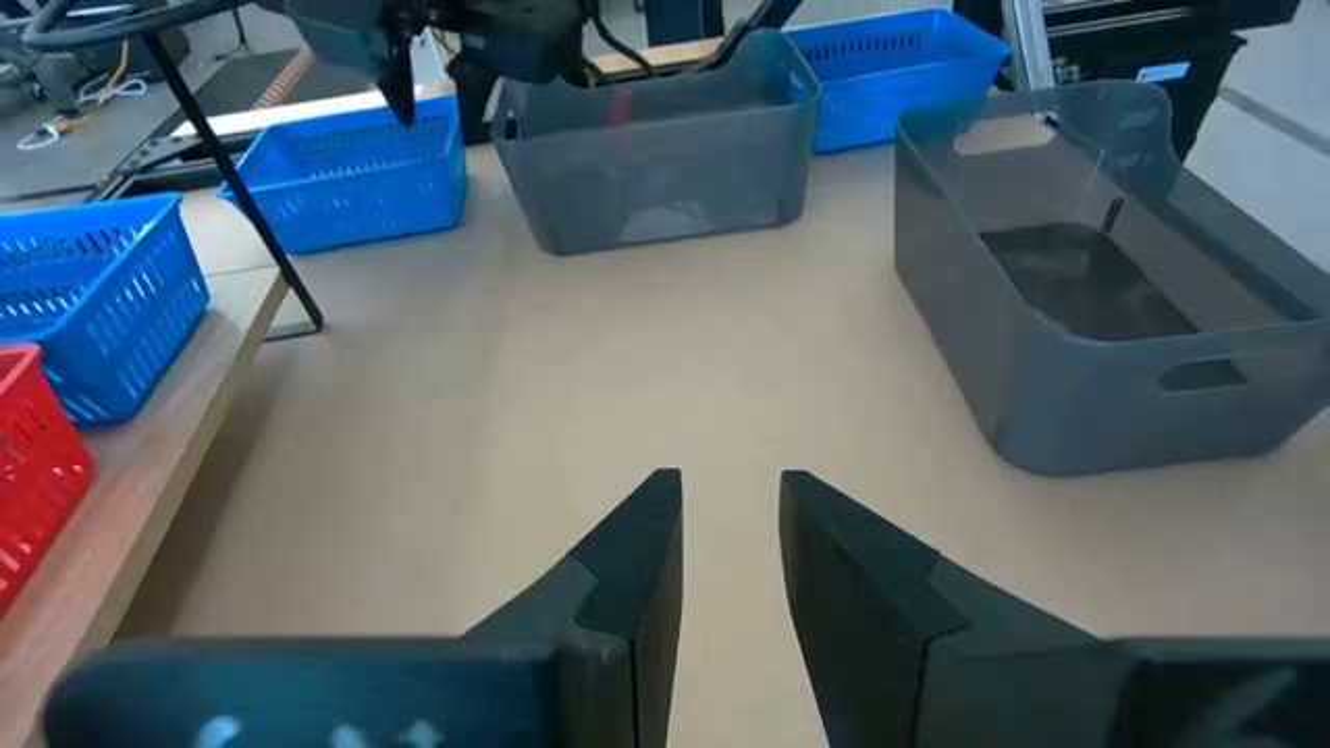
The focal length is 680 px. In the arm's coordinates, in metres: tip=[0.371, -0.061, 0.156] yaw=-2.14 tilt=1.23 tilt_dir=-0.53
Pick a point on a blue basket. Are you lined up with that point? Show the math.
Blue basket: pixel (104, 291)
Where the gripper would land if lowered straight down: below the picture
Gap right in the picture: about -0.290 m
Gap up in the picture: about 0.200 m
Picture right, in the arm's axes = (cos(yaw), sin(yaw)) = (cos(-2.14), sin(-2.14)) = (-0.539, -0.842)
Picture up, in the arm's axes = (-sin(yaw), cos(yaw)) = (0.842, -0.539)
Move = gap right * picture right + gap up * picture up = -0.290 * (-0.539, -0.842) + 0.200 * (0.842, -0.539) = (0.325, 0.136) m
Goal = tip + move = (0.371, -0.061) + (0.325, 0.136) = (0.696, 0.075) m
Length of the move = sqrt(0.325^2 + 0.136^2) = 0.352 m
Lined up (within 0.02 m)? 0.352 >= 0.02, so no
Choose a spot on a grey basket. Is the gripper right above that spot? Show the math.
Grey basket: pixel (653, 158)
Where the gripper would land if lowered straight down: below the picture
Gap right in the picture: about -0.031 m
Gap up in the picture: about 0.361 m
Picture right, in the arm's axes = (cos(yaw), sin(yaw)) = (cos(-2.14), sin(-2.14)) = (-0.539, -0.842)
Picture up, in the arm's axes = (-sin(yaw), cos(yaw)) = (0.842, -0.539)
Move = gap right * picture right + gap up * picture up = -0.031 * (-0.539, -0.842) + 0.361 * (0.842, -0.539) = (0.321, -0.168) m
Goal = tip + move = (0.371, -0.061) + (0.321, -0.168) = (0.692, -0.229) m
Length of the move = sqrt(0.321^2 + (-0.168)^2) = 0.362 m
Lined up (within 0.02 m)? 0.362 >= 0.02, so no
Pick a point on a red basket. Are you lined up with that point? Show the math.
Red basket: pixel (34, 449)
Where the gripper would land if lowered straight down: below the picture
Gap right in the picture: about -0.274 m
Gap up in the picture: about 0.115 m
Picture right, in the arm's axes = (cos(yaw), sin(yaw)) = (cos(-2.14), sin(-2.14)) = (-0.539, -0.842)
Picture up, in the arm's axes = (-sin(yaw), cos(yaw)) = (0.842, -0.539)
Move = gap right * picture right + gap up * picture up = -0.274 * (-0.539, -0.842) + 0.115 * (0.842, -0.539) = (0.245, 0.169) m
Goal = tip + move = (0.371, -0.061) + (0.245, 0.169) = (0.616, 0.108) m
Length of the move = sqrt(0.245^2 + 0.169^2) = 0.298 m
Lined up (within 0.02 m)? 0.298 >= 0.02, so no
